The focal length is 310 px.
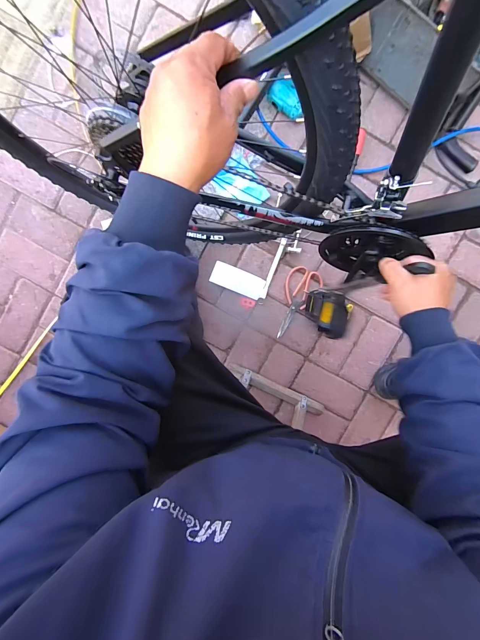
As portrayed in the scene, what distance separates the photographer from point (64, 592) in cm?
16.0

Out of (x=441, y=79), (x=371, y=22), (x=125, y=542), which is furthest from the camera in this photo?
(x=371, y=22)

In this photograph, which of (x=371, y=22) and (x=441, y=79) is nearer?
(x=441, y=79)

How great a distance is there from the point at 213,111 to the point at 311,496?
322 mm

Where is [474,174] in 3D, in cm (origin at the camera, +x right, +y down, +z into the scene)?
(62.5, -38.8, 81.1)

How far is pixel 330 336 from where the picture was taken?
0.656 meters

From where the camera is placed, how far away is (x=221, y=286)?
84.3 centimetres

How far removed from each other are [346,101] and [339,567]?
42.4 centimetres

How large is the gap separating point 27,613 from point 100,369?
0.500 ft

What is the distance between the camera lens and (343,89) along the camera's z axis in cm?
30.7

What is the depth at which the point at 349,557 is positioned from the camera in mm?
233

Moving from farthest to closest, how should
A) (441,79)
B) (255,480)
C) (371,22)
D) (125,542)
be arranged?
(371,22) > (441,79) > (255,480) > (125,542)

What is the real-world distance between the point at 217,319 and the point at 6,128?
1.941ft

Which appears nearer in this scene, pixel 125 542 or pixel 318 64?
pixel 125 542

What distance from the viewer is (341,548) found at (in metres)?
0.236

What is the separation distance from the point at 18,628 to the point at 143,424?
0.150 m

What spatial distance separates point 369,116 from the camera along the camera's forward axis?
792 millimetres

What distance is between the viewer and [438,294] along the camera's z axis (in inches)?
16.18

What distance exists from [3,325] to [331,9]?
3.250 ft

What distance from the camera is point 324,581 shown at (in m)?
0.217

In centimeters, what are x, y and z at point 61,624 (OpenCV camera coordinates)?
(-8.9, 15.1, 15.2)

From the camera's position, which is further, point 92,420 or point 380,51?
point 380,51

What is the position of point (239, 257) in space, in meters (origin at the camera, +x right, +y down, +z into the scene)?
(-0.002, -0.174, 0.843)
